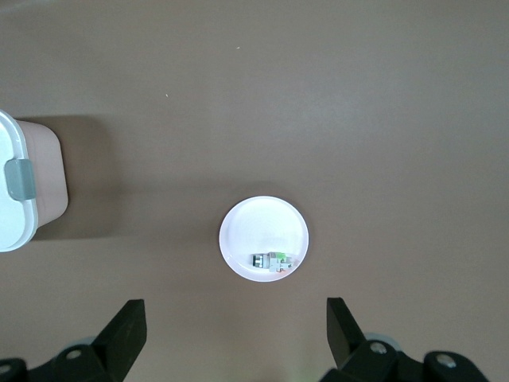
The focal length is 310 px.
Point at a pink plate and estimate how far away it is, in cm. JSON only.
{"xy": [262, 226], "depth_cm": 64.4}
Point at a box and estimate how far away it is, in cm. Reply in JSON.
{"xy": [20, 199], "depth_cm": 48.5}
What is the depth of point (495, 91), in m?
0.594
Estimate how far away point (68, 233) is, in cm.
65.9
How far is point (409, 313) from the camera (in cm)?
67.4
